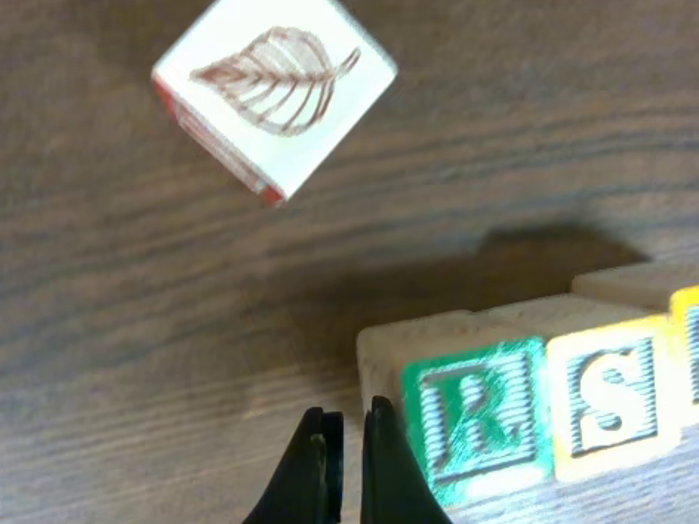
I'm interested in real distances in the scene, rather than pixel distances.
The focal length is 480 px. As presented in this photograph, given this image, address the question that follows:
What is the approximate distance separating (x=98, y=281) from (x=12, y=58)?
5.0cm

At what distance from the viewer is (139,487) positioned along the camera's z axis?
0.357 ft

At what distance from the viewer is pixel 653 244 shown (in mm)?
139

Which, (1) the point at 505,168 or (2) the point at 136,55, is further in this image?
(1) the point at 505,168

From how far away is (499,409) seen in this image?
9.5cm

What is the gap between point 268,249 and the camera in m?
0.11

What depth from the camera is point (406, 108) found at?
0.390 feet

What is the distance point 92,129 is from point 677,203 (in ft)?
0.51

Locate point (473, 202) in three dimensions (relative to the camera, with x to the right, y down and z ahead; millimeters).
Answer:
(32, -15, 125)

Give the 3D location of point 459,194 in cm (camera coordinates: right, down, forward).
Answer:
(2.8, -1.7, 12.4)

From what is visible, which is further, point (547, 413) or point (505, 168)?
point (505, 168)

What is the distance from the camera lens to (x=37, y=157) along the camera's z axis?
10.0 centimetres

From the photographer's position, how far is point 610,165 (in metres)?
0.13

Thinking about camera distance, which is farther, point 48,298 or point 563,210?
point 563,210

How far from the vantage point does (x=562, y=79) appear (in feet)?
0.42

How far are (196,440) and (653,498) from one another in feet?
0.44

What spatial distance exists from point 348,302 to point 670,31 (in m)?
0.12

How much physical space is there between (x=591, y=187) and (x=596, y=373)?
0.06 meters

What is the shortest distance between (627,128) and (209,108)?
0.12 metres

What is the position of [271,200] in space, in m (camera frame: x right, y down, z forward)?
(-0.017, -0.013, 0.104)

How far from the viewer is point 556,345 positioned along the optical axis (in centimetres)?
9.7
